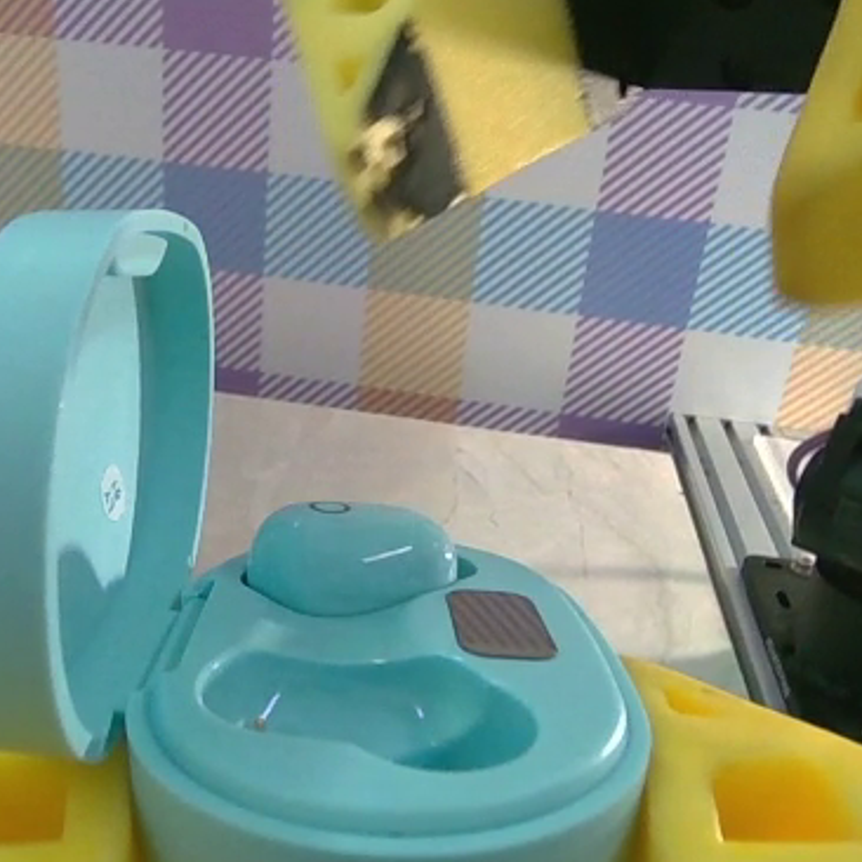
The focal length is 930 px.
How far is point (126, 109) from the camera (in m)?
0.745
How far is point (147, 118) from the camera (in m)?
0.746
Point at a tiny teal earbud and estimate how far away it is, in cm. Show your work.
Pixel: (326, 559)
Edge pixels: (248, 559), (455, 559)
Apparent size = 455 - 248 = 207 px
Actual size ≈ 2.0 cm
Depth = focal length × actual size / apparent size = 930 × 2.0 / 207 = 9.0 cm
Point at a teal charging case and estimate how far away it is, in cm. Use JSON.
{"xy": [382, 733], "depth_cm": 6.9}
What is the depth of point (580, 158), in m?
0.709
